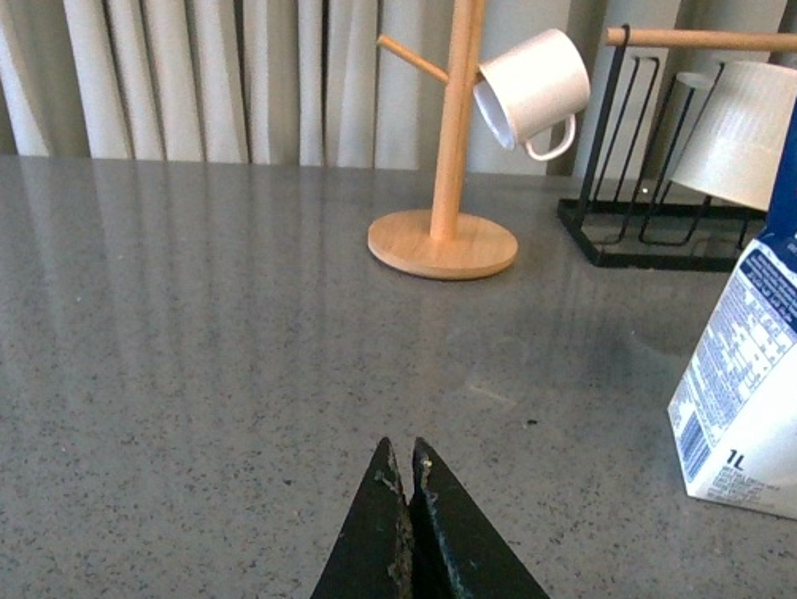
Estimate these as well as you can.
Of the milk located at (772, 321) and the small plain white cup located at (534, 88), the camera is closer to the milk.
Edge to edge, the small plain white cup located at (534, 88) spans 9cm.
